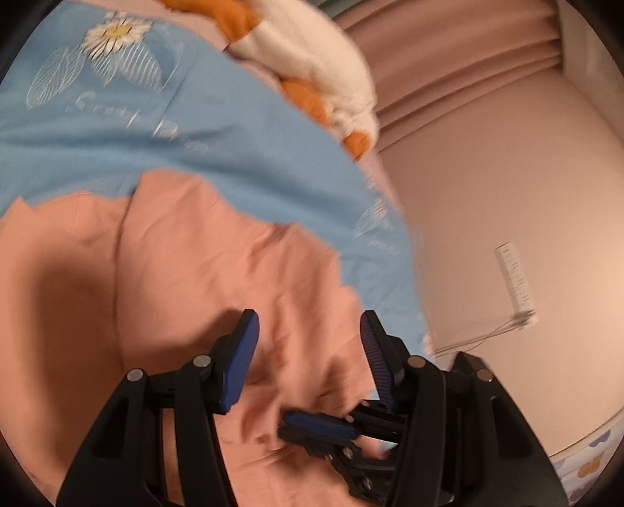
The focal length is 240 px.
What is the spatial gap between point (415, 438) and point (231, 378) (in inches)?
2.49

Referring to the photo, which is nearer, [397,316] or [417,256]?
[397,316]

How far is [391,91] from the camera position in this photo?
39.65 inches

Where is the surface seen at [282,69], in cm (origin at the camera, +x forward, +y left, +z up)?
(28.5, 4.6, 28.8)

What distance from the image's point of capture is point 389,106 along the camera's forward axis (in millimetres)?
1098

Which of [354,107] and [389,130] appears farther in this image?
[389,130]

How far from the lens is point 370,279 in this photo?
1.587ft

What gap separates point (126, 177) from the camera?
0.132 meters

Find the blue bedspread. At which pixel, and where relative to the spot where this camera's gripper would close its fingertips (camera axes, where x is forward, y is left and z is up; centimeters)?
[217,128], offset (4.5, 8.2, 14.7)

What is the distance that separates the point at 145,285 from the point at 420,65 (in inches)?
54.96

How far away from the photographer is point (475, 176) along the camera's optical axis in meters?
1.039

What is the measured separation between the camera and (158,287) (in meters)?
0.120

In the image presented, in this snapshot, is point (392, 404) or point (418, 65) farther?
point (418, 65)

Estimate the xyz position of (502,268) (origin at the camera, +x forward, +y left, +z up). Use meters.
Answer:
(0.912, -0.936, -0.056)

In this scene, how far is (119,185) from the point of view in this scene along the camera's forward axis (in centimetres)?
13.0

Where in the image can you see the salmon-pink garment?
(187, 273)

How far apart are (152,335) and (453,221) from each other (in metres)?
1.326

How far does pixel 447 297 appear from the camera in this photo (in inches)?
42.46

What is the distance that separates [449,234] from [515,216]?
0.399 metres
